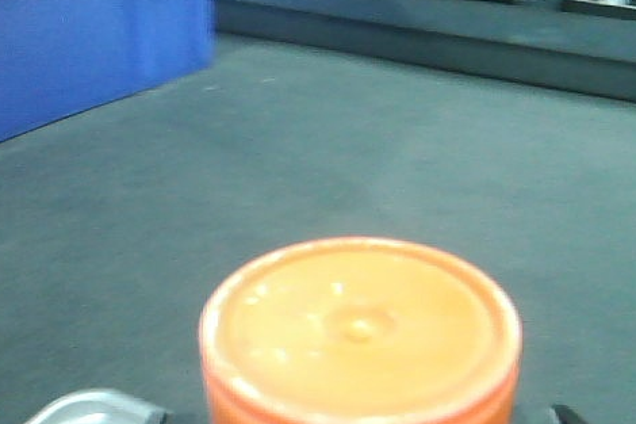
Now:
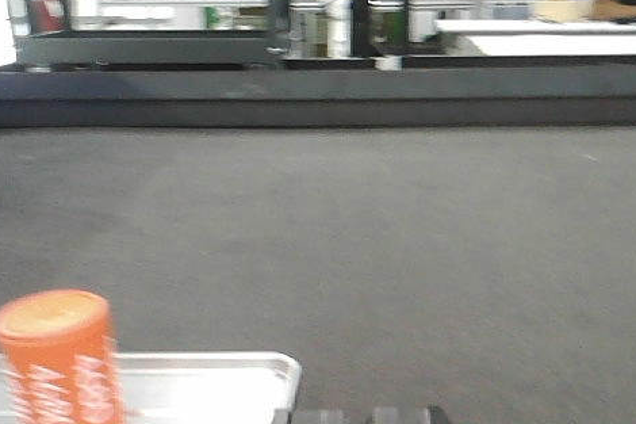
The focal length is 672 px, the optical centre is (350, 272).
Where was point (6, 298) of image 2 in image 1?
[214, 298]
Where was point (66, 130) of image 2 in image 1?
[315, 52]
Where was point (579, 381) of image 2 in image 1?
out of view
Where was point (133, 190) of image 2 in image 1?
[386, 152]
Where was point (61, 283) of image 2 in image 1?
hidden
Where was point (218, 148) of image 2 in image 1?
[492, 108]
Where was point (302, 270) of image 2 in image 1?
out of view
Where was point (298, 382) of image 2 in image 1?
out of view
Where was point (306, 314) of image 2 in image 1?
out of view
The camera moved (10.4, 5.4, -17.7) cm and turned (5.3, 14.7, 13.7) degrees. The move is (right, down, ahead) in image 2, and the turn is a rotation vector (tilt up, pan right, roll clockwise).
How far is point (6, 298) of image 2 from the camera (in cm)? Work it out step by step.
In image 1: (214, 298)
Lens distortion: small
Corrected for the turn = (214, 298) rotated by (-5.3, -14.7, -13.7) degrees = (39, 422)
Disparity in y = 422 - 298 = 124 px
Pixels from centre = 422 - 272 = 150 px
Depth = (focal length * move down - pixels from centre * move ahead) / disparity = (672 * 5.4 - 150 * (-17.7)) / 124 = (3628.8 - (-2655)) / 124 = 6283.8 / 124 = 50.7 cm
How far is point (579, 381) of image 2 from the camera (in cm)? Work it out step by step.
In image 1: out of view, so can't triangulate
Depth: about 39.1 cm
